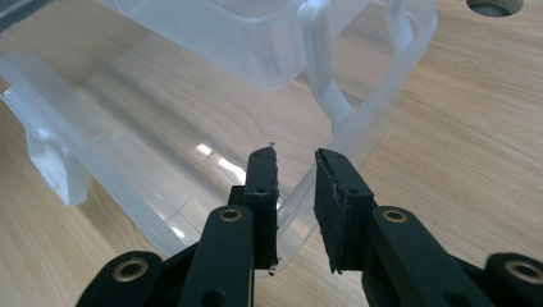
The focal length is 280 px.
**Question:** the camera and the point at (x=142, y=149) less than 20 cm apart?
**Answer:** No.

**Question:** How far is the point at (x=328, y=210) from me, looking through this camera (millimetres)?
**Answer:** 86 mm.

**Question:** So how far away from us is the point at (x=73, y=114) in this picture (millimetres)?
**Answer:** 298 mm.

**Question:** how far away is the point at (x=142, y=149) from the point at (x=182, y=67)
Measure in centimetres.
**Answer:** 10.8 cm.

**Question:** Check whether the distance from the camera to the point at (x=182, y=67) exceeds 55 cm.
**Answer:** No.

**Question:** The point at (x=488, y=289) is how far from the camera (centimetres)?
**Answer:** 5.7 cm.

